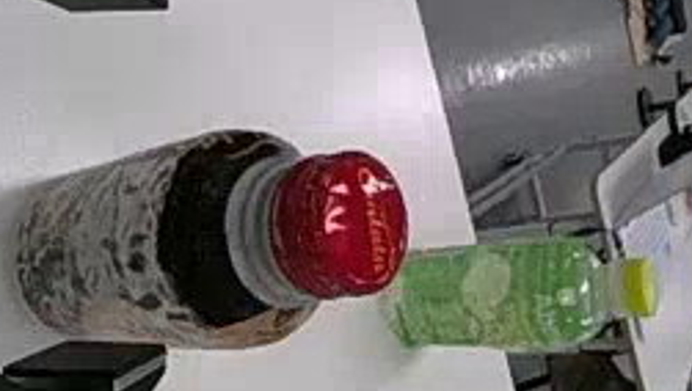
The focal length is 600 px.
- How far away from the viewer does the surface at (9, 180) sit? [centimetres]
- It's about 22.0 centimetres away.
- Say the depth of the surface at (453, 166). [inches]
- The surface at (453, 166) sits about 17.4 inches away.
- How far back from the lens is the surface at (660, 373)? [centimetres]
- Close to 115.7 centimetres.
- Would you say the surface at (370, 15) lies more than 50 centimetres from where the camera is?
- No.
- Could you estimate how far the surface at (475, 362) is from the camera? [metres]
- 0.428 metres from the camera.
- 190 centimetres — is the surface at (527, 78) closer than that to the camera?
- No.
